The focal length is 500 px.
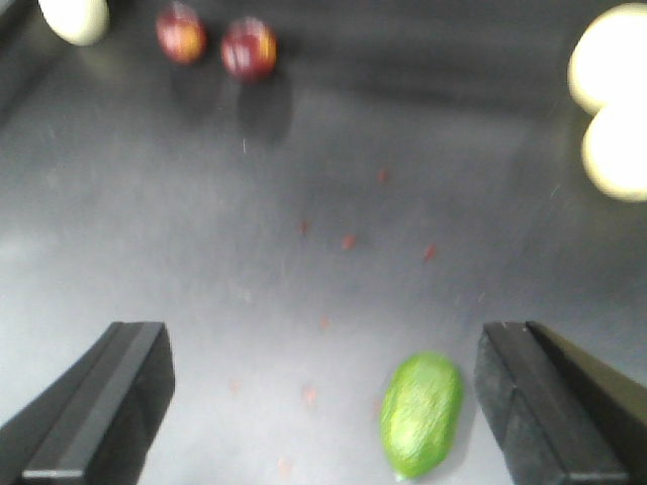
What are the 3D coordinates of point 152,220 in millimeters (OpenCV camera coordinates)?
(-182, -4, 532)

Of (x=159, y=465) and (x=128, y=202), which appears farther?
(x=128, y=202)

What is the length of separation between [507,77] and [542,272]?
222mm

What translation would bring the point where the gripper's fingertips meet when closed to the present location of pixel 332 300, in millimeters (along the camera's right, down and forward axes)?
(8, 37, 317)

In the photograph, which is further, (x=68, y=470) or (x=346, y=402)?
(x=346, y=402)

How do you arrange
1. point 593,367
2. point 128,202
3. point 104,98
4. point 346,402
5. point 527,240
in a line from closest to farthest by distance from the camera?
point 593,367 < point 346,402 < point 527,240 < point 128,202 < point 104,98

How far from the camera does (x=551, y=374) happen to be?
0.320 feet

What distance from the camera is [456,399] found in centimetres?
33.9

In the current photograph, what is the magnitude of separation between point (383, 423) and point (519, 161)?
27.2cm

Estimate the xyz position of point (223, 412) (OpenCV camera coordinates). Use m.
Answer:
(-0.081, 0.154, 0.409)

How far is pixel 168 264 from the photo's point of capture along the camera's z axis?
498 millimetres

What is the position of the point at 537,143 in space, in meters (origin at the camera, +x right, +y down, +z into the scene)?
(0.202, -0.076, 0.472)

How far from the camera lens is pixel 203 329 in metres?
0.451

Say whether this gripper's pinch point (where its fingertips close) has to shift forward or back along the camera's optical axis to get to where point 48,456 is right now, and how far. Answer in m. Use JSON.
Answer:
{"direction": "back", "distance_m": 0.052}

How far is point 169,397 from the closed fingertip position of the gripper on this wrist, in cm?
4.5

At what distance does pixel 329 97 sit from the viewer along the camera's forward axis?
0.564 metres

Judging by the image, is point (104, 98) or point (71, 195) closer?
point (71, 195)

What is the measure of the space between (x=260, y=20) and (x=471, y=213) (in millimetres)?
396

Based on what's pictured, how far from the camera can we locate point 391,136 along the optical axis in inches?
20.28

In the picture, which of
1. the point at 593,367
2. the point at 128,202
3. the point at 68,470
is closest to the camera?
the point at 68,470

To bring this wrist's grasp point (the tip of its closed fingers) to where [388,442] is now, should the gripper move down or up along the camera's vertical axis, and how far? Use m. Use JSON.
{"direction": "down", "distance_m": 0.116}

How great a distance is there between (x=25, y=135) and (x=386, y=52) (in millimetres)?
473

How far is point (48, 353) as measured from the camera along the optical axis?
0.478 metres

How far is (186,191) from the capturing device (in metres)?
0.541

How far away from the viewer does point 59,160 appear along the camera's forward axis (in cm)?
61.4

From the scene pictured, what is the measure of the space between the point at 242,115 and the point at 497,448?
424 millimetres

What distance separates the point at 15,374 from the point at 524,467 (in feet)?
1.660
